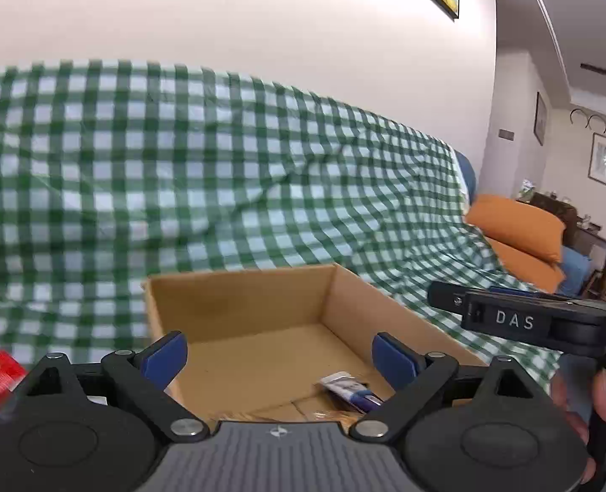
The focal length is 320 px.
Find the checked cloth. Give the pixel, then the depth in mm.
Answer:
[205,181], 592 mm

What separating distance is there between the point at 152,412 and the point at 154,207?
0.53 m

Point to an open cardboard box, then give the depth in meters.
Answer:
(247, 299), 0.402 meters

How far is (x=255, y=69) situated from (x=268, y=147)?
241 millimetres

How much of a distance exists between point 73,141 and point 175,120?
7.91 inches

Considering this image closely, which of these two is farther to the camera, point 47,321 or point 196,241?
point 196,241

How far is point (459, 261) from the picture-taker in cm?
101.1

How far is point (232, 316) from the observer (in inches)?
15.71

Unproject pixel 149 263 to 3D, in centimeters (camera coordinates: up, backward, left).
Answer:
(-3.0, -52.8, 28.0)

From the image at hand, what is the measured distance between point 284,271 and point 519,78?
10.877 ft

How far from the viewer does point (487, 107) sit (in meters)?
1.66

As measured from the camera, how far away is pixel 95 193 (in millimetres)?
454

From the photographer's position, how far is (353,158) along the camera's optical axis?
2.727 feet

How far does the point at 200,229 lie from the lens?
22.76 inches

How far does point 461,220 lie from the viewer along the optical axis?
1211mm

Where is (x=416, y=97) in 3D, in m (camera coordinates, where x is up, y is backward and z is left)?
(0.621, -1.155, -0.480)

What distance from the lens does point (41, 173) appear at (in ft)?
1.21

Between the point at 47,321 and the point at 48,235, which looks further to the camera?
the point at 48,235

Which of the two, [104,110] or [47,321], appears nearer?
[47,321]
